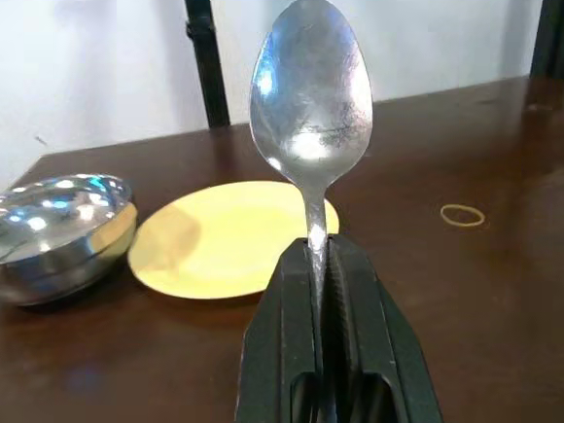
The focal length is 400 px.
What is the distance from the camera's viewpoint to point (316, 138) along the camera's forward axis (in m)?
0.12

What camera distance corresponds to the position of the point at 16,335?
312mm

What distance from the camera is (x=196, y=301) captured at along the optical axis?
1.064ft

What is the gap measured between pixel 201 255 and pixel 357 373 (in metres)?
0.32

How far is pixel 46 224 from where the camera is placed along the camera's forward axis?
0.39 metres

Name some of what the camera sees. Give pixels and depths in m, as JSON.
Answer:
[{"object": "spoon", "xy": [310, 106], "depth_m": 0.124}]

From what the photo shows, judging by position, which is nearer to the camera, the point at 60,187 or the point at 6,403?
the point at 6,403

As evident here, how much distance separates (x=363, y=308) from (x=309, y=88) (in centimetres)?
7.5

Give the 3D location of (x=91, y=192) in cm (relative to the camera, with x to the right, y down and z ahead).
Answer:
(-19.6, -2.0, 40.1)

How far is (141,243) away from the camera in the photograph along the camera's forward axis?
1.238 ft

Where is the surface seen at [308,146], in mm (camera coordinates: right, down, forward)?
(8, -21, 124)

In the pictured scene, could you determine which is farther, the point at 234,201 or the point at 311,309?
the point at 234,201

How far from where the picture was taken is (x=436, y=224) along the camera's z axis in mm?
384

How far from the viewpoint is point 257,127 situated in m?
0.13

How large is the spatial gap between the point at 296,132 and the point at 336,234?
38mm

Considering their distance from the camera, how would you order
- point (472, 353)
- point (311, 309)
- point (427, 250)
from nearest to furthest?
point (311, 309) → point (472, 353) → point (427, 250)

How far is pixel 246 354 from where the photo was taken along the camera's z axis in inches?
2.78

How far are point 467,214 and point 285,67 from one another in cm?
32.6
